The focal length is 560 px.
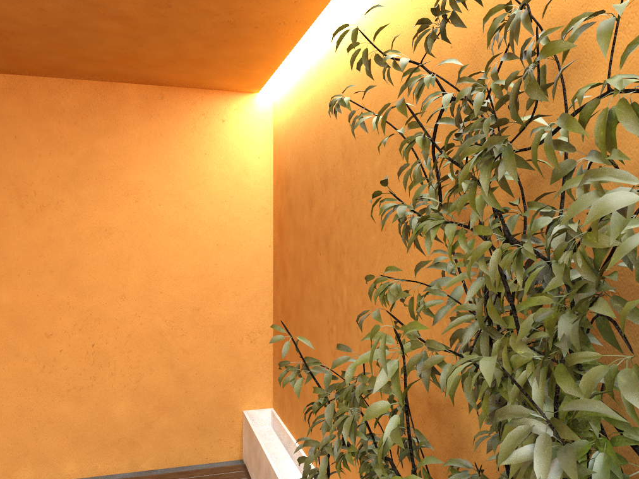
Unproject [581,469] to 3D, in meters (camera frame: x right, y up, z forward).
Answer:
(0.41, -0.36, 0.87)

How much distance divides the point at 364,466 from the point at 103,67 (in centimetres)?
338

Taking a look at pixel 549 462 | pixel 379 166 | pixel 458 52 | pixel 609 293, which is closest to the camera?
pixel 549 462

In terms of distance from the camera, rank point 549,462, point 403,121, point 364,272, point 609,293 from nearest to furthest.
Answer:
1. point 549,462
2. point 609,293
3. point 403,121
4. point 364,272

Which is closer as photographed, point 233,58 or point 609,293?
point 609,293

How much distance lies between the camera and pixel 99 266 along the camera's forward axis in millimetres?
4246

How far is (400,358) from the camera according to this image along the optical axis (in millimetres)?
2284

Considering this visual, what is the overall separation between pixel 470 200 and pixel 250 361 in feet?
12.2

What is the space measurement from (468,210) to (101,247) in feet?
10.7

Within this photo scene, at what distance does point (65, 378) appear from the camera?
4189 mm

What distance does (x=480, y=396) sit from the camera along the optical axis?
1.06 meters

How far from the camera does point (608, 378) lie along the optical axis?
2.59ft

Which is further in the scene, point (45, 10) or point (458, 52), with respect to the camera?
point (45, 10)

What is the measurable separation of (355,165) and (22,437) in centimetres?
326

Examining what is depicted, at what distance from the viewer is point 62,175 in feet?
13.7

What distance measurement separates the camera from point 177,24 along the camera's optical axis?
307cm

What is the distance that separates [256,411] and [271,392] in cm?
20

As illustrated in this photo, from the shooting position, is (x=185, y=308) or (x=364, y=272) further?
(x=185, y=308)

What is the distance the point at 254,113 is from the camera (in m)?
4.58

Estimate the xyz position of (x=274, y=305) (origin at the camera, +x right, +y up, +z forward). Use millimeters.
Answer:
(-370, -539, 4595)

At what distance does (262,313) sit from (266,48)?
213 cm

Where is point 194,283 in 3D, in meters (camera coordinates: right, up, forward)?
(-1.00, -0.35, 4.45)

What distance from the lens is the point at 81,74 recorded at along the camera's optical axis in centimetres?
406
